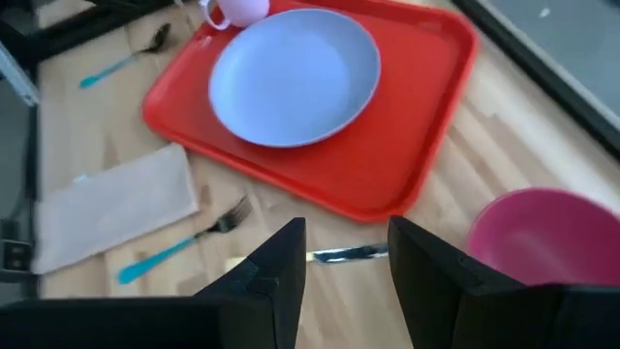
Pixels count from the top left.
Find the depth of the spot at pixel [473, 23]. Measure in centimeters. Digits only.
47.6
Tell me the distance between the camera and the spot at pixel [150, 31]. Measure in centimeters. Digits only.
60.7
Depth reading at the spot at pixel [259, 40]? Measure in centimeters. Digits only.
51.2
